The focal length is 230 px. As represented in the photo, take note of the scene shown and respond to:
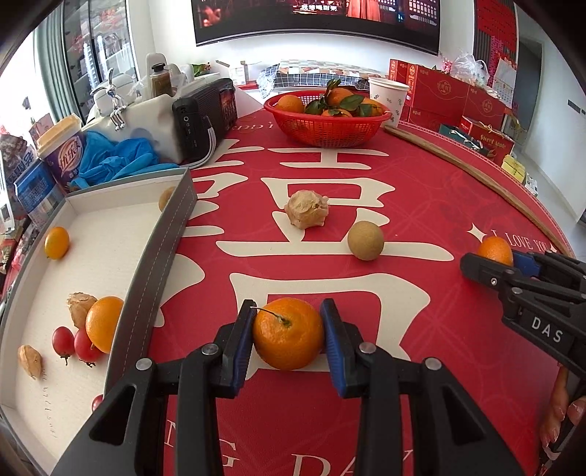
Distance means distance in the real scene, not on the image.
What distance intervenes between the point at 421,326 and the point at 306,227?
10.7 cm

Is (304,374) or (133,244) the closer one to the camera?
(304,374)

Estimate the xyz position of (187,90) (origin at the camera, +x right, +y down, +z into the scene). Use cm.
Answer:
(-13.0, -20.8, 21.7)

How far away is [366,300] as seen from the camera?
13.1 centimetres

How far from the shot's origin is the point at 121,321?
89mm

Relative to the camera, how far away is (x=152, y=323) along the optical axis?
0.12 m

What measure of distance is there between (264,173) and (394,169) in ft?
0.48

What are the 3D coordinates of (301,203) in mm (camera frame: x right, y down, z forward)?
(10, -33, 155)

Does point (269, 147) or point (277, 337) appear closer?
point (277, 337)

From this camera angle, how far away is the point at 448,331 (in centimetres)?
11.0

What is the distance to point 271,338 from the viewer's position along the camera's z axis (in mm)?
91

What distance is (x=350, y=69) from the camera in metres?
1.11

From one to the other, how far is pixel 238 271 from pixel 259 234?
1.41 inches

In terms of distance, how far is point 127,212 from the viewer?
193mm

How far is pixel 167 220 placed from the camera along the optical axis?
0.475ft

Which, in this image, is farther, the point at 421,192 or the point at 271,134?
the point at 271,134

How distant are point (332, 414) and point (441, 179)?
0.873ft

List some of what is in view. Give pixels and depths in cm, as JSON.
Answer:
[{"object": "stemmed mandarin", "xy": [287, 333], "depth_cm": 9.1}, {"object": "white tray", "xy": [110, 234], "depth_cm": 17.5}, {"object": "red counter", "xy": [421, 205], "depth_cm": 18.6}]
